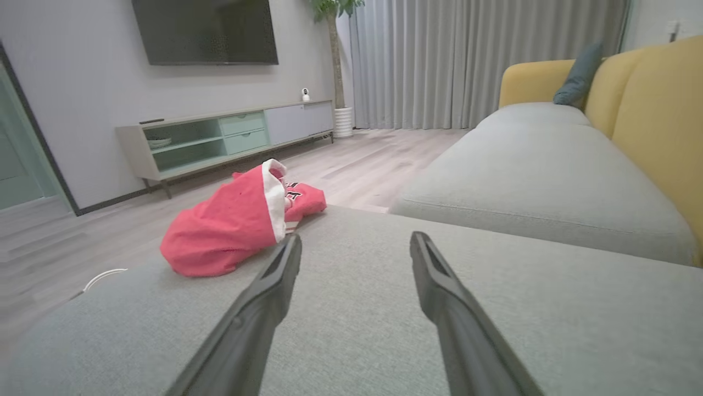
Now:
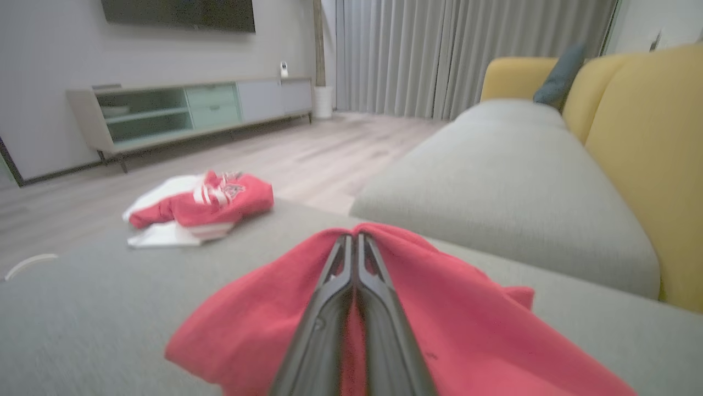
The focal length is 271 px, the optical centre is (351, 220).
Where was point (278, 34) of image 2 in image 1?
[298, 63]
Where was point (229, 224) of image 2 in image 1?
[295, 223]
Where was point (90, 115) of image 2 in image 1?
[138, 147]
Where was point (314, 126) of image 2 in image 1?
[336, 145]
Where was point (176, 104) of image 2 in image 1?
[211, 133]
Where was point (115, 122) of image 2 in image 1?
[160, 152]
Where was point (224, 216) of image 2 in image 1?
[290, 216]
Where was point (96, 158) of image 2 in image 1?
[142, 187]
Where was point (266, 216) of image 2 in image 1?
[321, 217]
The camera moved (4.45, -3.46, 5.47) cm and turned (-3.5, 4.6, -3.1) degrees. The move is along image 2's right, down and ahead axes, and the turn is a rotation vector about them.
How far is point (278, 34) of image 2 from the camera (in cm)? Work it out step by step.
Match in image 1: (298, 63)
Lens distortion: small
With the camera's turn undone = (298, 63) rotated by (3.5, -4.6, 3.1) degrees = (282, 33)
Disparity in x = 282 - 278 = 4 px, too small to triangulate
Depth ~ 284.7 cm
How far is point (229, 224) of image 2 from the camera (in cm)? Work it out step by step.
Match in image 1: (295, 223)
Lens distortion: small
With the camera's turn undone = (295, 223) rotated by (3.5, -4.6, 3.1) degrees = (272, 203)
Disparity in x = 272 - 229 = 43 px
Pixels from centre = 272 - 351 = -79 px
Depth = (focal length * move right - pixels from centre * move ahead) / disparity = (271 * 4.45 - (-79) * 5.47) / 43 = (1205.95 - (-432.13)) / 43 = 1638.08 / 43 = 38.1 cm
